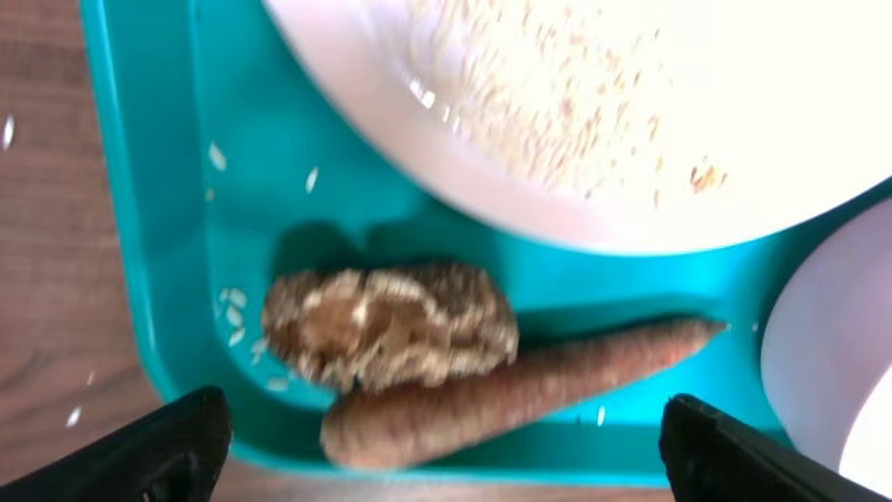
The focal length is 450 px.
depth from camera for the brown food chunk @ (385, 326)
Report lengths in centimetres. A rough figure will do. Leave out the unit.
12
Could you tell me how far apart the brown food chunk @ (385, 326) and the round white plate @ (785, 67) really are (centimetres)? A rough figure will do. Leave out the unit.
12
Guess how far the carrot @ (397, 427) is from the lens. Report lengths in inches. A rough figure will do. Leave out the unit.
5
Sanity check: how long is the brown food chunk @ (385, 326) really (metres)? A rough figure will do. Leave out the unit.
0.07
